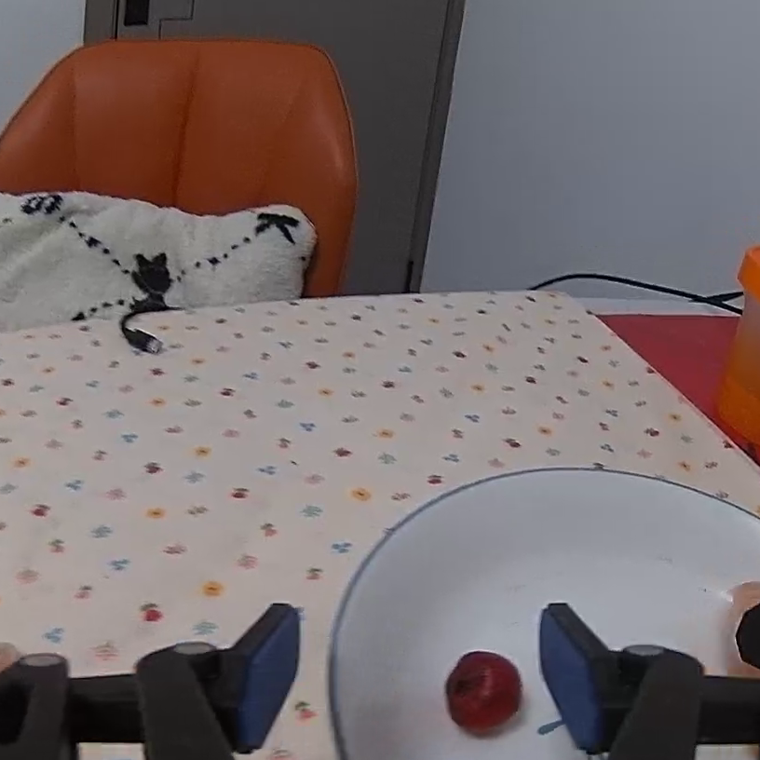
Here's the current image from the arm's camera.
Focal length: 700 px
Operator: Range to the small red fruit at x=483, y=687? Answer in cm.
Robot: 19.6
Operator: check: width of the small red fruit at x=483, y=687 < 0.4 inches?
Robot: Nope.
